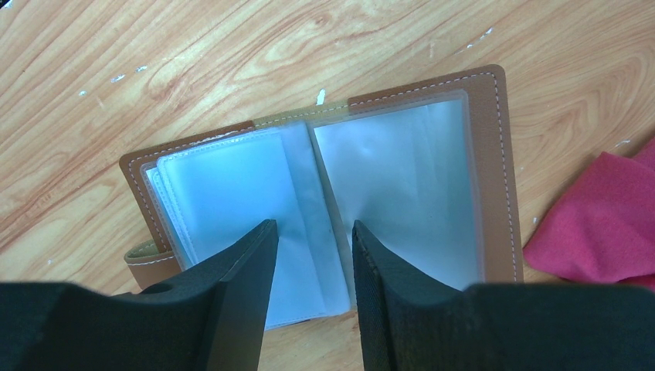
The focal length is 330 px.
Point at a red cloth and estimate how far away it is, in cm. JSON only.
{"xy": [592, 243], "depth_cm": 14.6}
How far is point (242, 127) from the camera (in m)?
0.139
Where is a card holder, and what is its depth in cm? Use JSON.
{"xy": [389, 158], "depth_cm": 13.1}
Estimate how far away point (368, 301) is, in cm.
8.7
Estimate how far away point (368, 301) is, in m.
0.085
